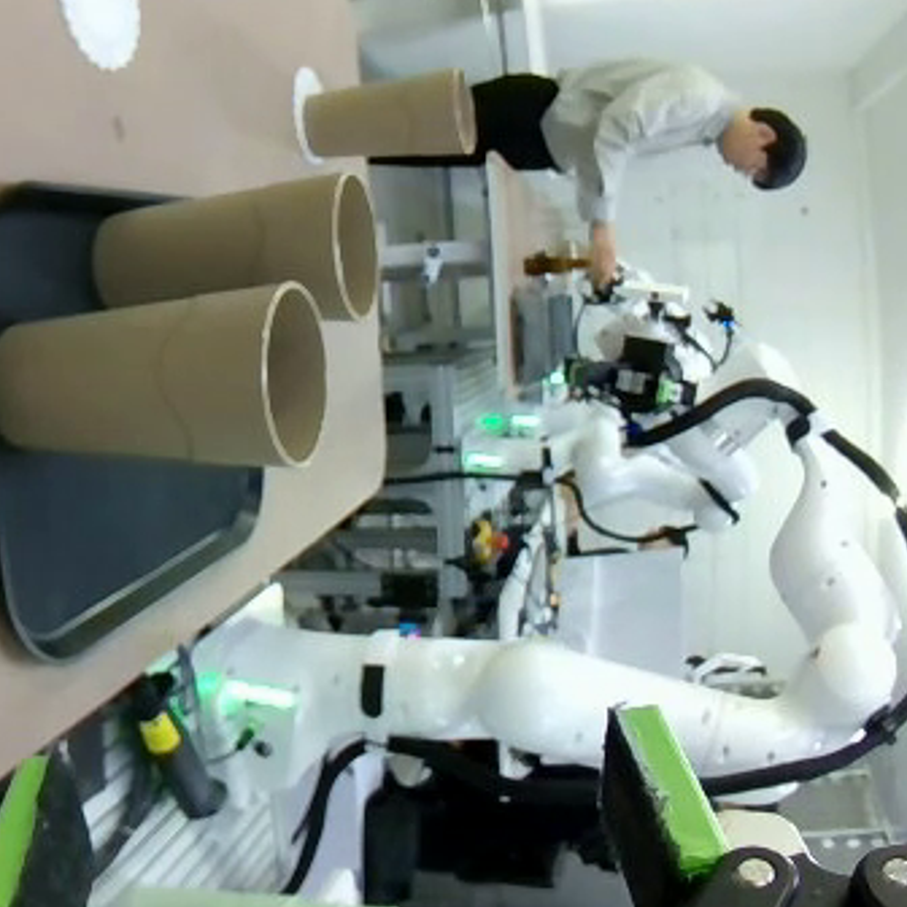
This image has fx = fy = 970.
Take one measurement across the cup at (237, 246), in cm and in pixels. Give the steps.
True size ~ 17.0 cm
Endpoints: (95, 246), (376, 246)
Apparent size = 376 - 95 = 281 px
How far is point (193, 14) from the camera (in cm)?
70.9
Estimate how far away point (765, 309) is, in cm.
453.2
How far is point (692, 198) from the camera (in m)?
4.518
